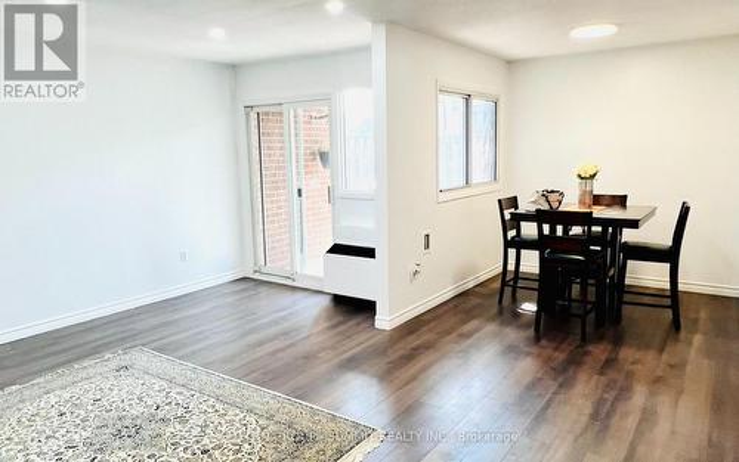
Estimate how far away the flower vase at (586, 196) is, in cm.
489.5
